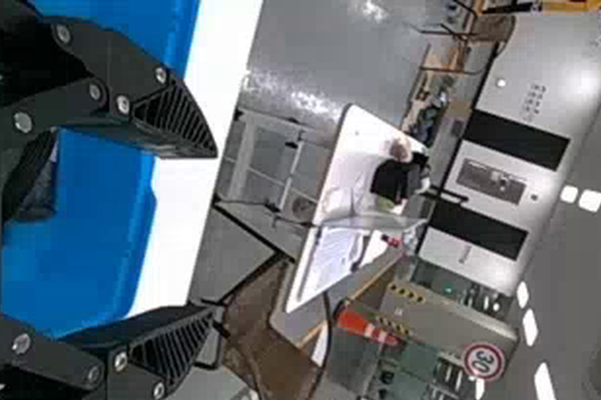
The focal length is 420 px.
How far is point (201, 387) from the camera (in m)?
2.571
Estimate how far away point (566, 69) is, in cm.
803.3
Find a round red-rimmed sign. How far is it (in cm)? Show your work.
Position in the image: (482, 358)
Endpoints: (463, 361), (504, 361)
Span in the image = 504 - 463 = 41 px
Physical span ≈ 46.7 cm
Depth = focal length · physical span / span in the image = 420 · 46.7 / 41 = 478.4 cm
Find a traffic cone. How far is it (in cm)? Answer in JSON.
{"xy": [354, 324], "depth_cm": 498.0}
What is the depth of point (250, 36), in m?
0.503
